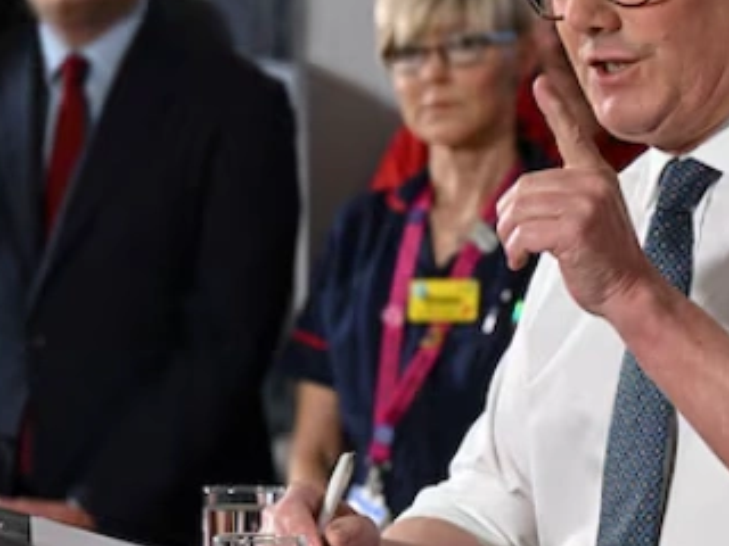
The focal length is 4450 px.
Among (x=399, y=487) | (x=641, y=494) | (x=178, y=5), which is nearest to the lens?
(x=641, y=494)

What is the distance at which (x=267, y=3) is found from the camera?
885 centimetres

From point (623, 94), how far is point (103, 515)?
12.3 feet

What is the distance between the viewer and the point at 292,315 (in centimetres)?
875

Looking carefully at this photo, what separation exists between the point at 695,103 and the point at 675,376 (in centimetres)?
64

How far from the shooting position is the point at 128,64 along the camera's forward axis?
8.11 m

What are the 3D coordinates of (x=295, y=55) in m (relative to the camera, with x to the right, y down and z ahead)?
(-0.13, -0.41, 8.38)

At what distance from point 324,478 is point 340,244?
418 millimetres

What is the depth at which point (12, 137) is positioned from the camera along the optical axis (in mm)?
8003

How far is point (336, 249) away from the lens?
7721 millimetres

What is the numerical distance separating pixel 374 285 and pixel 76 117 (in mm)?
874

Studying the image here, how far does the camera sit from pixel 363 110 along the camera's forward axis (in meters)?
8.25

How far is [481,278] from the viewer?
7.21 metres

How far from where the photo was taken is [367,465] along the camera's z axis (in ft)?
23.9

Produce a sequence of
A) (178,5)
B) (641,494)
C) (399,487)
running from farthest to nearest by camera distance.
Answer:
(178,5) > (399,487) > (641,494)

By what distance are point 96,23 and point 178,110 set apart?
302 mm

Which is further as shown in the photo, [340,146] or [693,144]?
[340,146]

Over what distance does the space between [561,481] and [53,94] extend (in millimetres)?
4166

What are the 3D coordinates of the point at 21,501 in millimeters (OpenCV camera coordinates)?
(-585, 391, 7628)

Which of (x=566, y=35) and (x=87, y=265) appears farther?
(x=87, y=265)

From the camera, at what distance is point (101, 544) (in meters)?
3.87

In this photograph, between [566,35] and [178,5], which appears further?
[178,5]

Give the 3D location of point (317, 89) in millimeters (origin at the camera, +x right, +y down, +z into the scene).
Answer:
(-87, -340, 8259)
